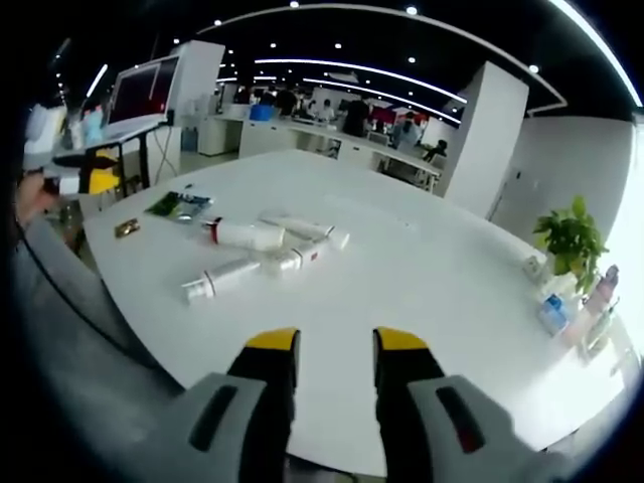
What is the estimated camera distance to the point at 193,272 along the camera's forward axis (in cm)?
26.7

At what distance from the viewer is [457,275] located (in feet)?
1.415

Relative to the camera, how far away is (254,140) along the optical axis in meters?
2.713

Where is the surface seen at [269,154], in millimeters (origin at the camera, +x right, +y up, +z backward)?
(-312, 402, -945)

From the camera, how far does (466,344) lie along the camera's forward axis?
0.856 feet

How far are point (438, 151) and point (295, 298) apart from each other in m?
4.243

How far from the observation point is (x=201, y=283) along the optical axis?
0.228 m

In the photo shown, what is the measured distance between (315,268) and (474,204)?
8.762 feet

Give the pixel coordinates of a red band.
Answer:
(299, 259)

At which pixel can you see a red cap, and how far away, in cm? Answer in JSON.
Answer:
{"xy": [213, 230], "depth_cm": 32.0}

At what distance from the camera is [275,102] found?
4193 millimetres

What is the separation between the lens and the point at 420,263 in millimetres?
437

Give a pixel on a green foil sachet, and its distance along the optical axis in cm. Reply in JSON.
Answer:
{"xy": [179, 205], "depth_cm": 39.6}

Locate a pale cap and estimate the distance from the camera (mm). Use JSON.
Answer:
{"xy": [200, 289], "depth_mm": 223}

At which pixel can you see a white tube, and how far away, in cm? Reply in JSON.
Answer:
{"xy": [302, 226], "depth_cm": 41.0}

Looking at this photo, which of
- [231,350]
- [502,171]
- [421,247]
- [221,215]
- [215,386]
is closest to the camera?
[215,386]

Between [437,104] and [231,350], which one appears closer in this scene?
[231,350]

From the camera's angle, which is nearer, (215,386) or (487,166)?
(215,386)

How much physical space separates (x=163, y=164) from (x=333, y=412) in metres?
2.288

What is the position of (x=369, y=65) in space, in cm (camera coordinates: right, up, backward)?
(85.1, 394.2, -363.5)

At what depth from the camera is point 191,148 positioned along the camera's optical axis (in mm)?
3243

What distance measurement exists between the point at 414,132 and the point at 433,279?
13.321ft
